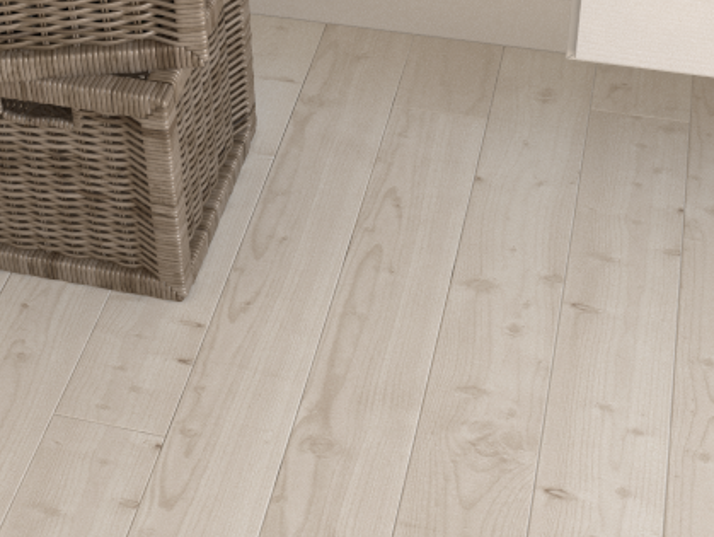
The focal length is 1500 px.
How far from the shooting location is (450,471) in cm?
141

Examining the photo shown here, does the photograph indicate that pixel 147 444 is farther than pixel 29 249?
No

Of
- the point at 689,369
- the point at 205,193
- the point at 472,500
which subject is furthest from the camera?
the point at 205,193

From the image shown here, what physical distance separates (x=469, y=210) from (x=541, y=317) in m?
0.16

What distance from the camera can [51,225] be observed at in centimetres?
153

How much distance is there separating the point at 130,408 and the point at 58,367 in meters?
0.09

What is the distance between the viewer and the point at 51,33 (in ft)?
4.46

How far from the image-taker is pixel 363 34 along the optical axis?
187 centimetres

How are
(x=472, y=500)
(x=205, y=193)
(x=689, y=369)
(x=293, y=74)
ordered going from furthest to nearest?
(x=293, y=74) → (x=205, y=193) → (x=689, y=369) → (x=472, y=500)

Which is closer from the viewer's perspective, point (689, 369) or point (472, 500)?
point (472, 500)

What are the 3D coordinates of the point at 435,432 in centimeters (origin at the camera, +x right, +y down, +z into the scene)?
(7, 15, 144)

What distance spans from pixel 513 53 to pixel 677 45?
0.45m

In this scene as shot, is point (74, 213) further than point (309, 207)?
No

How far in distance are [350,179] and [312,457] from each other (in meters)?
0.37

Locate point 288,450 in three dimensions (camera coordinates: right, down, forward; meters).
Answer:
(-0.06, 0.16, 1.43)

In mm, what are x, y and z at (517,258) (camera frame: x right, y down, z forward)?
(165, -13, 1597)

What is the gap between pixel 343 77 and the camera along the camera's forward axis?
1.81 meters

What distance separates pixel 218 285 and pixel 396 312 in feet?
0.60

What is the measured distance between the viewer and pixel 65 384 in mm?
1480

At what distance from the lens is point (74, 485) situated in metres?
1.40

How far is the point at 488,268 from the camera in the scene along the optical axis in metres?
1.59

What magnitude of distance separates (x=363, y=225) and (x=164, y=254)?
236 millimetres

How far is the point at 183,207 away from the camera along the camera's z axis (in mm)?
1477
